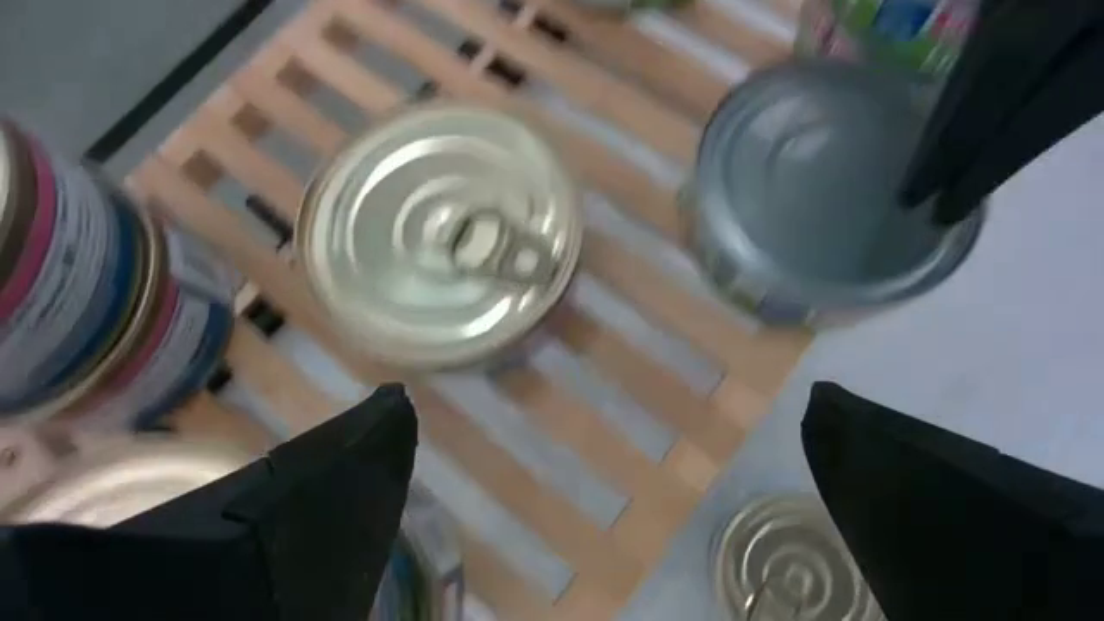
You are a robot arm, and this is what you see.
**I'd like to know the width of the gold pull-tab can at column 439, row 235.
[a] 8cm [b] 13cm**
[a] 8cm

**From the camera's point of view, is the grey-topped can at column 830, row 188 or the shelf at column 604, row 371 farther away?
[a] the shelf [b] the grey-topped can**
[a] the shelf

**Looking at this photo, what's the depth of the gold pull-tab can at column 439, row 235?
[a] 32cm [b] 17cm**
[b] 17cm

